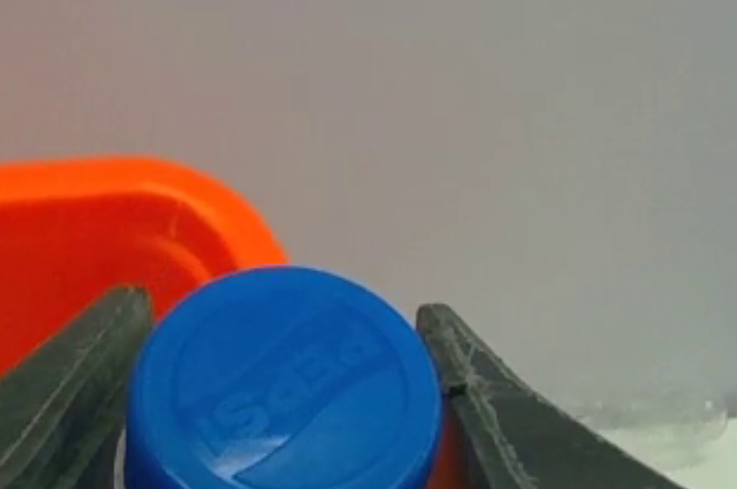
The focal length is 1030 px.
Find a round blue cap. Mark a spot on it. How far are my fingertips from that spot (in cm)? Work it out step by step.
Where the fingertips would meet: at (287, 317), depth ≈ 14.9 cm
Round blue cap: at (281, 414), depth ≈ 9.7 cm
Forward = object depth - fingertip depth = 9.7 - 14.9 = -5.2 cm
Right of the fingertips ≈ 0.1 cm
Down from the fingertips ≈ 0.3 cm
Straight-line distance = √(forward² + right² + down²) = √((-5.2)² + 0.1² + 0.3²) = 5.2 cm
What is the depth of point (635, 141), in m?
0.62
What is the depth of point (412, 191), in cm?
59.8
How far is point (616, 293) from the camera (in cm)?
73.4
